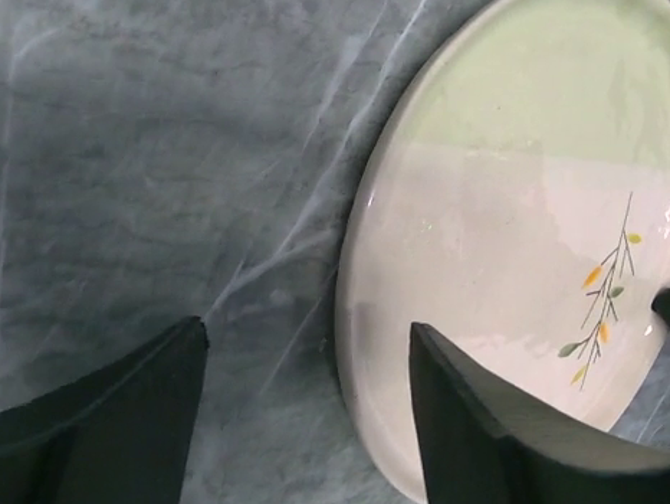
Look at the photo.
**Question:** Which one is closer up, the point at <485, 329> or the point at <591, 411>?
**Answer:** The point at <485, 329>

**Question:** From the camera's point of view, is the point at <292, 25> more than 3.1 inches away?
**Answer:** Yes

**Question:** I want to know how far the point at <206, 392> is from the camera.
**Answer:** 6.3 inches

